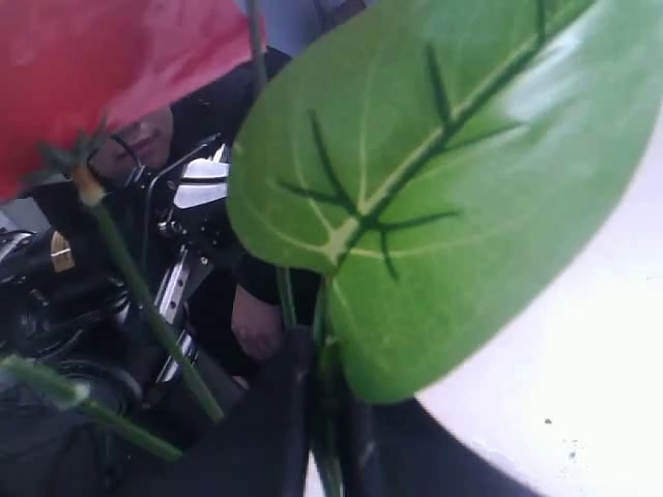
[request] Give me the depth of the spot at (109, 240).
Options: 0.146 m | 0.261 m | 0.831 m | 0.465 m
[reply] 0.261 m
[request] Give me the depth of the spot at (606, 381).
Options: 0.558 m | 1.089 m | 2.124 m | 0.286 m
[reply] 0.286 m
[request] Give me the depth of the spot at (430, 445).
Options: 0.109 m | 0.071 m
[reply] 0.071 m
